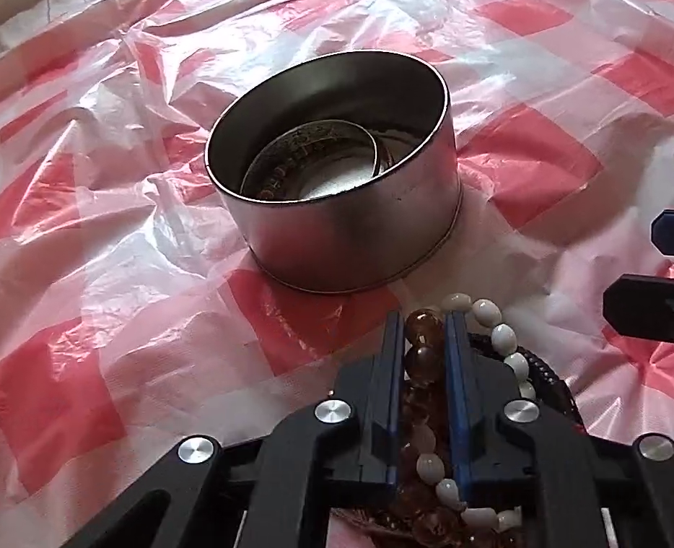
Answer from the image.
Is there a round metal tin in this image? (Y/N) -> Y.
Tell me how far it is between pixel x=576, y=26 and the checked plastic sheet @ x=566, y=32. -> 13 mm.
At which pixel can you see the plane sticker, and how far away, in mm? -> Plane sticker not found.
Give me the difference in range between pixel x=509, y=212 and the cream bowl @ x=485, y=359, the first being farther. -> Not found.
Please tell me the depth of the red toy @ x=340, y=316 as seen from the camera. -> Not found.
